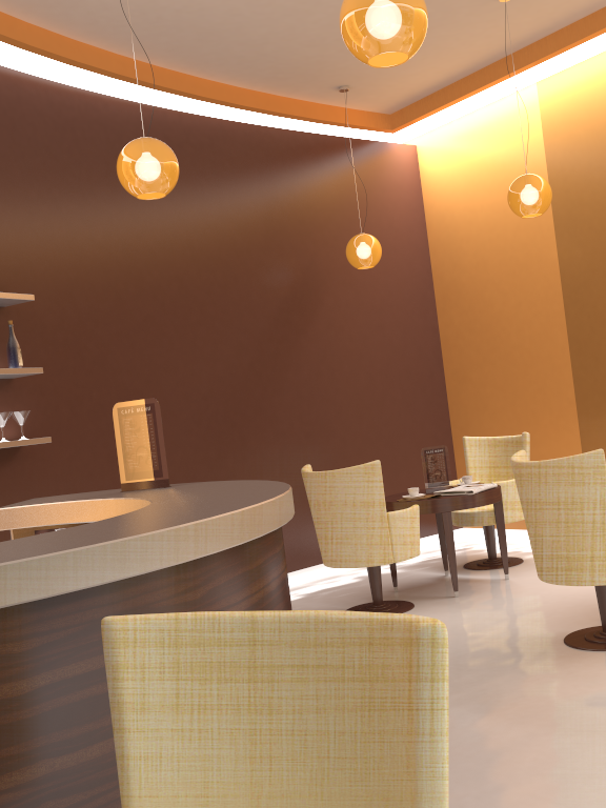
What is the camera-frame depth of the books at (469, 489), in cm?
656.2
